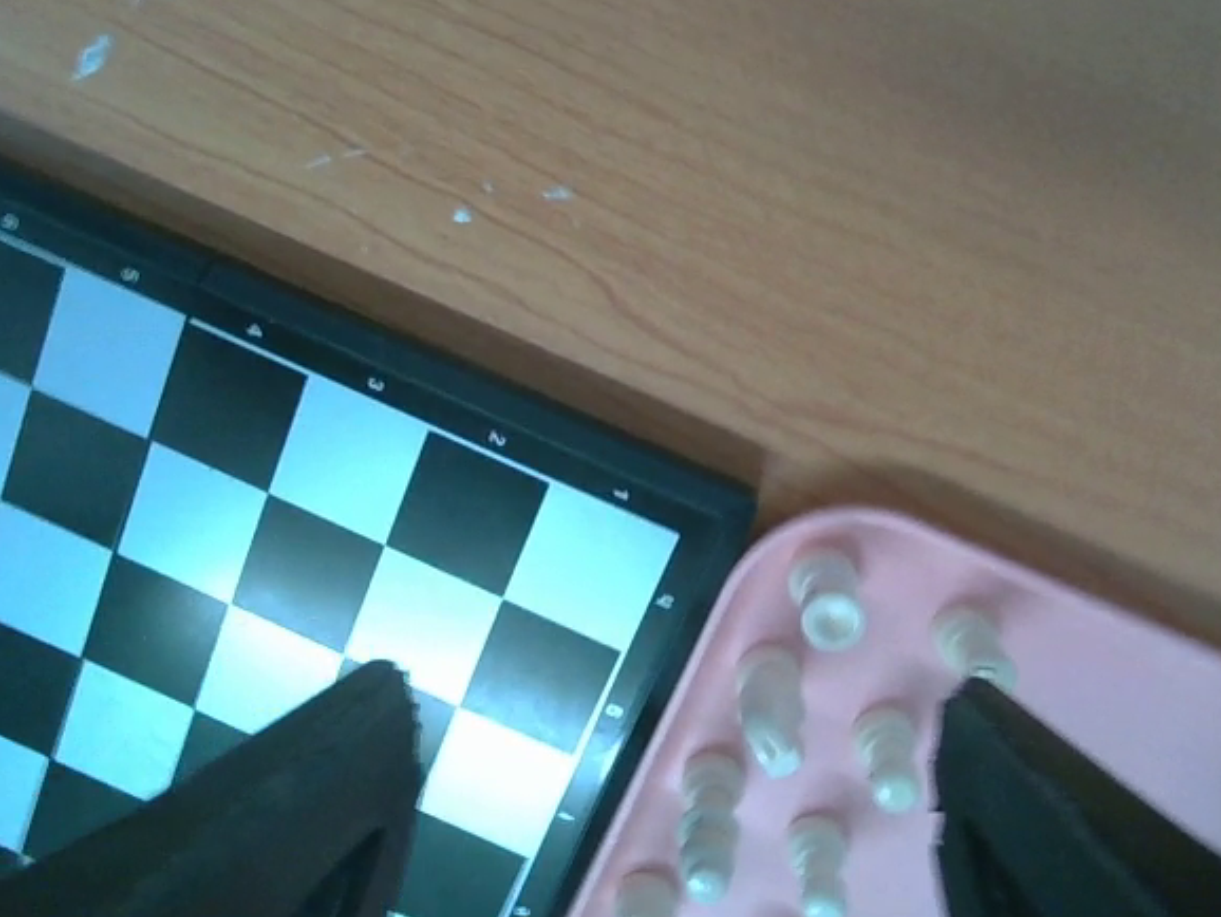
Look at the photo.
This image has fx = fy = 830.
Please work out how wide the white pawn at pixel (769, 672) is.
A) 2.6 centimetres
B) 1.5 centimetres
B) 1.5 centimetres
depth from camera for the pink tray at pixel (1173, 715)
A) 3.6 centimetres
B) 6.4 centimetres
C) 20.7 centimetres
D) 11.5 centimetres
C) 20.7 centimetres
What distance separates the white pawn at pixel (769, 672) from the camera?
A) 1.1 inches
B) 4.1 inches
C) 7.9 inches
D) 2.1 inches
C) 7.9 inches
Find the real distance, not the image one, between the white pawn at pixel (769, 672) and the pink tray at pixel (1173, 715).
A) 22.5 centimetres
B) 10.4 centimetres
B) 10.4 centimetres
